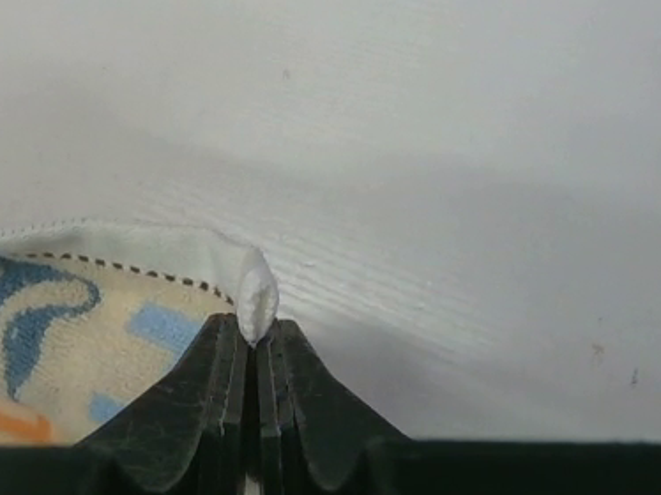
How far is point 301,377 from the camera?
0.338 feet

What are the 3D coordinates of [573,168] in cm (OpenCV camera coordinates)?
(9.9, -3.2, 29.7)

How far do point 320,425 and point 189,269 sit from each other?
8.3cm

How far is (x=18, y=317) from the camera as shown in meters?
0.17

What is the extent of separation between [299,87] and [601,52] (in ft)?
0.43

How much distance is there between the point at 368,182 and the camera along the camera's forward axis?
311 millimetres

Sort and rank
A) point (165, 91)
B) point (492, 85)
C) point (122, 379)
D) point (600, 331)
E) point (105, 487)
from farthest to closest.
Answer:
point (165, 91), point (492, 85), point (600, 331), point (122, 379), point (105, 487)

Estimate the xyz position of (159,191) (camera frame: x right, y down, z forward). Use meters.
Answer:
(-0.082, -0.027, 0.328)

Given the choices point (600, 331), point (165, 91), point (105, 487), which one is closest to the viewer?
point (105, 487)

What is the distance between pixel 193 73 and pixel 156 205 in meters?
0.07

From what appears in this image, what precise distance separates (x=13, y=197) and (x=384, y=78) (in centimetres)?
19.5

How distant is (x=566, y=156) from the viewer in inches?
11.75

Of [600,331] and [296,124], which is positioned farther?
[296,124]

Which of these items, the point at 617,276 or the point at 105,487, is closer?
the point at 105,487

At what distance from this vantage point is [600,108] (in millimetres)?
300

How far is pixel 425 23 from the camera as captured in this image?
321 millimetres

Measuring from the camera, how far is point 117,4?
354 mm

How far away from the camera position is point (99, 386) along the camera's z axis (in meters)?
0.17

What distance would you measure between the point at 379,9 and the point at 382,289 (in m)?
0.13

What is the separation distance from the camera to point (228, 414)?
0.09 m

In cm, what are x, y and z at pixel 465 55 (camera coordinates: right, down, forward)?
(5.9, -8.5, 31.5)

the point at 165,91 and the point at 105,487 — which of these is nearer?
the point at 105,487
